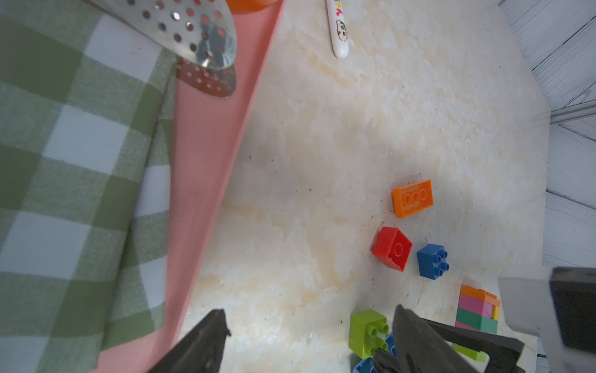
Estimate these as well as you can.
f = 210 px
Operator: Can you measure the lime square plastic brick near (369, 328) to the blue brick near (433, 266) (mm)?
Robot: around 119 mm
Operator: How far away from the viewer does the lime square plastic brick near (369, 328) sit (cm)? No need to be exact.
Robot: around 19 cm
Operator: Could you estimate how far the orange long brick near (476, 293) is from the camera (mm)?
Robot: around 307 mm
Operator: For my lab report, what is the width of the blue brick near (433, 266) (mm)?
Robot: around 34 mm
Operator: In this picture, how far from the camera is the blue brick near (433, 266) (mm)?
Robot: around 252 mm
